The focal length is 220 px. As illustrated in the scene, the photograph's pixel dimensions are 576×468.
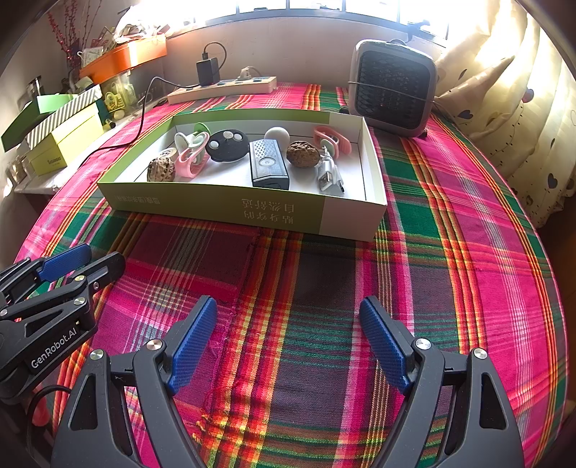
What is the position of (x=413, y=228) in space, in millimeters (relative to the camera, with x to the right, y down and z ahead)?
(100, -11, 153)

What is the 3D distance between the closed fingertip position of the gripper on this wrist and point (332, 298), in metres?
0.027

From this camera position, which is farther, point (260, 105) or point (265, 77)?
point (265, 77)

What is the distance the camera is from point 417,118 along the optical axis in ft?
0.709

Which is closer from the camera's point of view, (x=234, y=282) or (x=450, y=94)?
(x=234, y=282)

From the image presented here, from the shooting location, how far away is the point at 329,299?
0.399 feet

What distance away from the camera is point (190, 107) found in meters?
0.356

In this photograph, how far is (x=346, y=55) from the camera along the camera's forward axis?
38.4 cm

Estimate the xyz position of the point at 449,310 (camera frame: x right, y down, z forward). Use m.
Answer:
(0.107, 0.045, 0.111)

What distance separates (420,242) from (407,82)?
20.7cm

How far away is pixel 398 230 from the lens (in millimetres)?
151

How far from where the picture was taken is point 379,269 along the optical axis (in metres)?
0.132

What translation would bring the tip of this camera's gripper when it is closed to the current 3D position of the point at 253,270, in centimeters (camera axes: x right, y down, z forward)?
(-2.1, -1.9, 0.5)

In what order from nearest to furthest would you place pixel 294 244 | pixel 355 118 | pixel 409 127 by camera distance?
pixel 294 244
pixel 355 118
pixel 409 127

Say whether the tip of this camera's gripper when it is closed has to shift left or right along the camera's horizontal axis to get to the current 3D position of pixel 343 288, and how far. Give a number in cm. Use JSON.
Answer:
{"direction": "right", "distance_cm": 3.2}

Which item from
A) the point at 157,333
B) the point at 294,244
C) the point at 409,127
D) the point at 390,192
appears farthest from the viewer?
the point at 409,127

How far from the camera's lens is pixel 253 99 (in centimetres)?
34.4

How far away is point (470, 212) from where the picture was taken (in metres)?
0.166

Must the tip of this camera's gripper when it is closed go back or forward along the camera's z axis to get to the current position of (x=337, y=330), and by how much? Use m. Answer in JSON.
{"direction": "back", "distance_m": 0.019}

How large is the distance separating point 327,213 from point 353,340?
0.074 meters

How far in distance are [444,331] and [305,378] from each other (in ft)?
0.293

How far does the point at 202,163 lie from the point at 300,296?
6.05 inches

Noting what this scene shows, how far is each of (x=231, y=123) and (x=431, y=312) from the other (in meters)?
0.266

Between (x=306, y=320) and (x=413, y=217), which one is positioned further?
(x=413, y=217)

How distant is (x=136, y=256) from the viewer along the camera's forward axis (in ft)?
0.459

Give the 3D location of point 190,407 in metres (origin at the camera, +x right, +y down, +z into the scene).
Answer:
(-0.049, 0.086, 0.083)

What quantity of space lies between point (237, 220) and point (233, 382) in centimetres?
10.3
